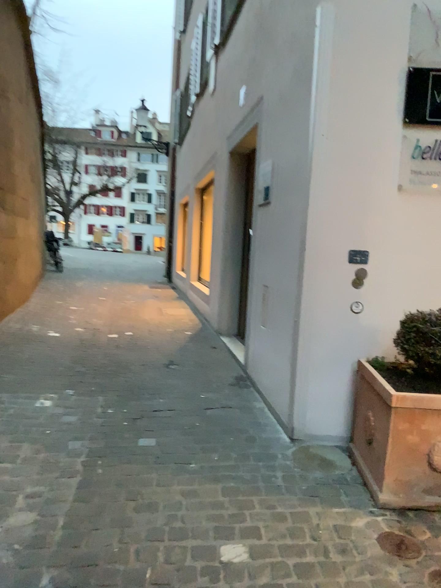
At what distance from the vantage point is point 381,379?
2.37m

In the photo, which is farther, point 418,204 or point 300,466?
point 418,204

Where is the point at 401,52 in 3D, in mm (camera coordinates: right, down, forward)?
(1004, -1292, 2674)

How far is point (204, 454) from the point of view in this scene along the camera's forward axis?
2.68m

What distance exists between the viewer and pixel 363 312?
2809mm

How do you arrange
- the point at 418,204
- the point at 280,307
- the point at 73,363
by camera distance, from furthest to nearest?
the point at 73,363, the point at 280,307, the point at 418,204

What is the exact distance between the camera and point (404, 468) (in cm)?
224

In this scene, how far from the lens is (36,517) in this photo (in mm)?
2082

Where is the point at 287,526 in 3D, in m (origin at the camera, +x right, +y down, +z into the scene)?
(0.29, 1.01, 2.06)

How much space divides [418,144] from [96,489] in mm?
2489

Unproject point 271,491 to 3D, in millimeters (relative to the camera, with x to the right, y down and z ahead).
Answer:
(246, 977, 2326)

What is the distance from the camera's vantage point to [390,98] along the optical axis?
8.86 ft

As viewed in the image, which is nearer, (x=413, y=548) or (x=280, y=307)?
(x=413, y=548)

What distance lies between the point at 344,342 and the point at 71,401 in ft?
6.29

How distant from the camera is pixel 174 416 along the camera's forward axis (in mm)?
3209

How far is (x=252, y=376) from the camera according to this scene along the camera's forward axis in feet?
12.9

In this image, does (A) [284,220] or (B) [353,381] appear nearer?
(B) [353,381]

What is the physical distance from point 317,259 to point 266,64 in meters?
2.11

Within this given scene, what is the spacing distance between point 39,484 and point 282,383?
4.64 feet

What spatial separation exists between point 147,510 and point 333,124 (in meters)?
2.21

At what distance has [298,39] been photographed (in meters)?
3.09

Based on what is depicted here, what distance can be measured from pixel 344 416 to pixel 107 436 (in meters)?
1.40

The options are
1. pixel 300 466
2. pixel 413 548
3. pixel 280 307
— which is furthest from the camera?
pixel 280 307
